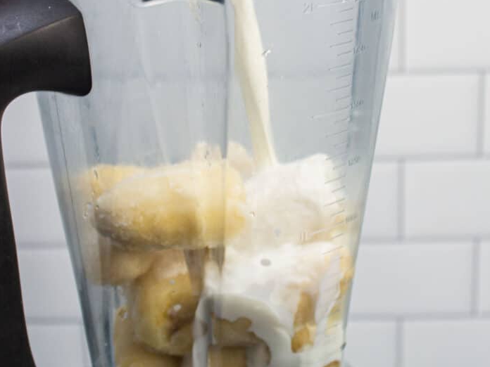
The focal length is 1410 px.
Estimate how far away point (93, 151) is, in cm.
60.7
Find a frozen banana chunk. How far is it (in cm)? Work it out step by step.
Position in the image: (174, 206)
Edge pixels: (95, 218), (243, 197)
Apparent span = √((243 - 95)² + (218 - 197)²) = 149 px
True span ≈ 6.2 cm
Depth = focal length · true span / apparent span = 1410 · 6.2 / 149 = 58.7 cm
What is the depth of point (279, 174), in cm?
59.6
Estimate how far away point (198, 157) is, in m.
0.588
